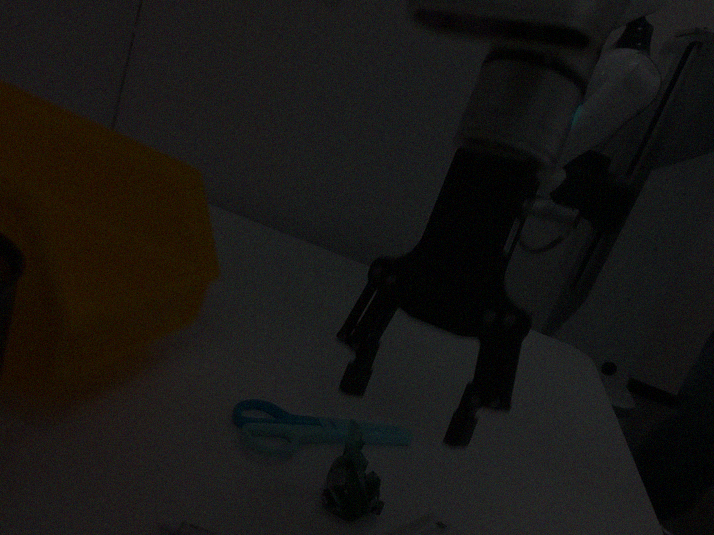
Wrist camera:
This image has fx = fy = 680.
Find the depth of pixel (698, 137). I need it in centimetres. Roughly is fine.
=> 183 cm.
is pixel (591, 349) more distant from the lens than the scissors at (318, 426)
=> Yes.
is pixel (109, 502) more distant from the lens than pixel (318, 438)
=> No.
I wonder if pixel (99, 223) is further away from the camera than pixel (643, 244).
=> No.
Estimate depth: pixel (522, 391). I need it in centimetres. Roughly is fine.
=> 60 cm.
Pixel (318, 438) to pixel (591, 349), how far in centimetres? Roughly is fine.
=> 179 cm.
